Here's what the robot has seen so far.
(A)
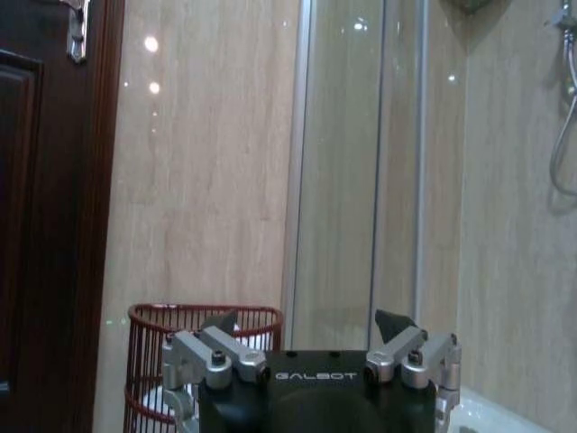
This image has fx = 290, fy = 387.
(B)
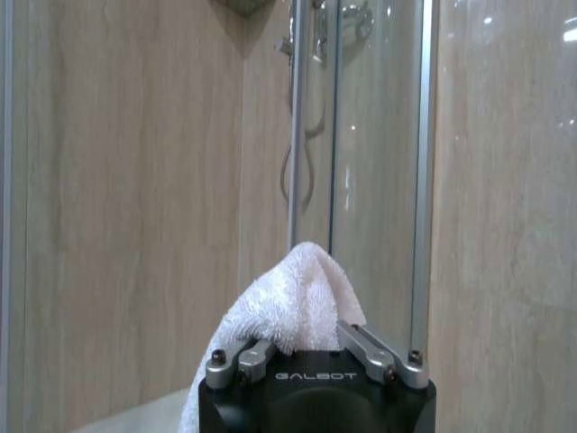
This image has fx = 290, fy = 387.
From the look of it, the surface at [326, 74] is 1.012 m from the camera.
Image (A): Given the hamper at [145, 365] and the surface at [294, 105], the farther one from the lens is the surface at [294, 105].
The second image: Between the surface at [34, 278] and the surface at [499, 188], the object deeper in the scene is the surface at [34, 278].
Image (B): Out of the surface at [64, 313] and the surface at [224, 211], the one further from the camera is the surface at [224, 211].
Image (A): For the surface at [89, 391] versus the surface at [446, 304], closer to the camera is the surface at [89, 391].
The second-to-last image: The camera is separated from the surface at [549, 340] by 0.928 m.
